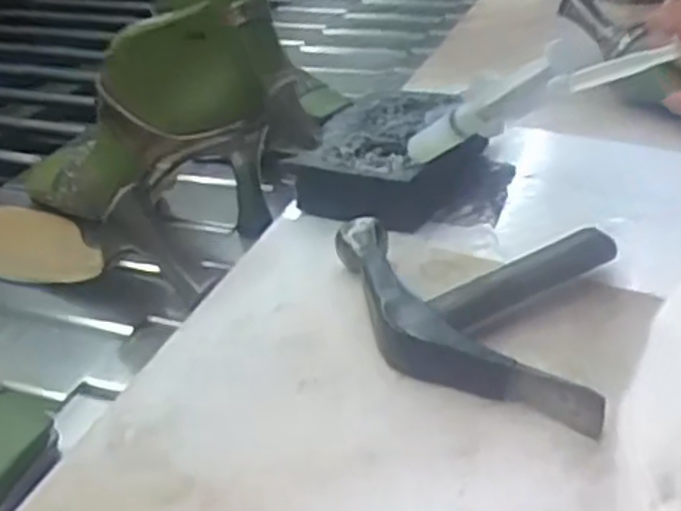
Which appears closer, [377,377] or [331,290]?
[377,377]

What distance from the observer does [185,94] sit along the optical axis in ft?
1.919

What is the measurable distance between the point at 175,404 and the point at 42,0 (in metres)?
1.067

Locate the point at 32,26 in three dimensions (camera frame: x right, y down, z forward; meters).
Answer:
(-0.411, -0.305, 1.175)

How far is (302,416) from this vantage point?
14.47 inches

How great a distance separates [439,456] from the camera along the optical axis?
34.6cm

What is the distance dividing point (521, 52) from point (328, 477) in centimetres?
56.6

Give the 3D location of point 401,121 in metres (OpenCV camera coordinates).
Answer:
(0.039, -0.085, 0.554)

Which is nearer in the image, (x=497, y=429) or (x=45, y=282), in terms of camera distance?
(x=497, y=429)

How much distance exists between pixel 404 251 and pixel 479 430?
0.143 metres

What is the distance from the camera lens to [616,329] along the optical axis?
40.3cm

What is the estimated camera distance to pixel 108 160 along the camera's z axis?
0.620m

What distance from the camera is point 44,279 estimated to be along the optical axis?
576 millimetres

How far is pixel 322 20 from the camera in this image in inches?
42.65

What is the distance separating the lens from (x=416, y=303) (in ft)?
1.316

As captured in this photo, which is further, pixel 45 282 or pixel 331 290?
pixel 45 282

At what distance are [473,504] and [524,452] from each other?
0.035 meters

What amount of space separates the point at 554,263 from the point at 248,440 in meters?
0.177

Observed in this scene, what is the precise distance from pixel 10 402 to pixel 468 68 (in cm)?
48.9

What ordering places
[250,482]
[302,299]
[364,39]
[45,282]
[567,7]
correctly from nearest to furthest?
[250,482] < [302,299] < [45,282] < [567,7] < [364,39]

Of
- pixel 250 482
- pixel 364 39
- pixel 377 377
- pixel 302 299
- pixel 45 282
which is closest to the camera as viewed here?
pixel 250 482

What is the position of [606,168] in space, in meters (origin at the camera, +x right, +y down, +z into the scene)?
(0.170, -0.056, 0.551)

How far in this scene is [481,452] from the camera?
34.6 centimetres
